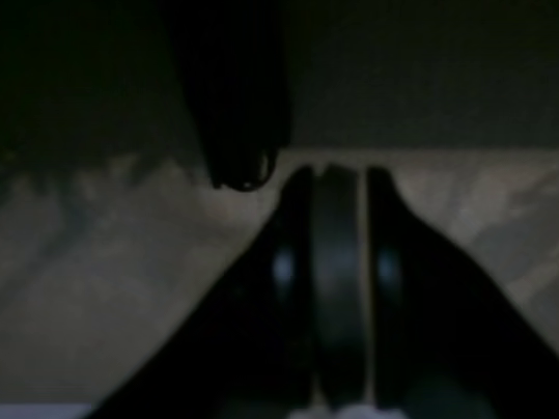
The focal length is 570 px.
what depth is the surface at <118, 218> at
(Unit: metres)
0.951 metres from the camera.
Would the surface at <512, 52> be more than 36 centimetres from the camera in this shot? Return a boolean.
true
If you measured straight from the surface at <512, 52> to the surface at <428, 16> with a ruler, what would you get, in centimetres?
Somewhere around 11.9 centimetres.
